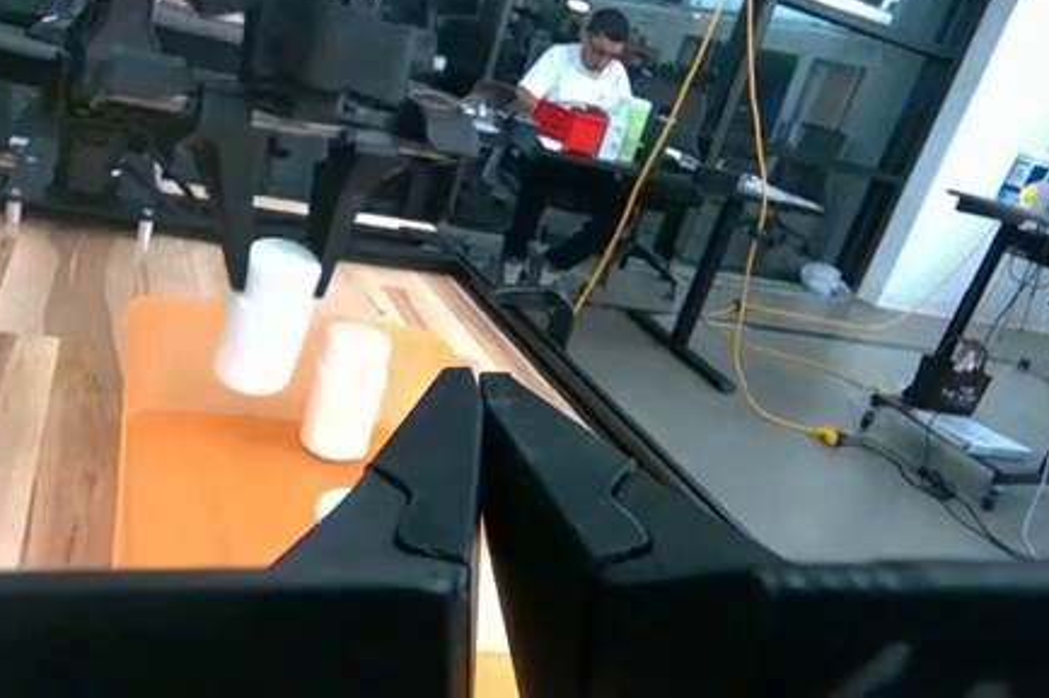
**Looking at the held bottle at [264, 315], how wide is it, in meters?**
~0.038m

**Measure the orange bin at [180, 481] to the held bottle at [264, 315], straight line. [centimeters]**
~10.3cm

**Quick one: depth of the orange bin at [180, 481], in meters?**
~0.394m

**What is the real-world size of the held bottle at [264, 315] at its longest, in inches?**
~3.0in

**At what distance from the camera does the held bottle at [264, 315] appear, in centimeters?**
~36.5cm

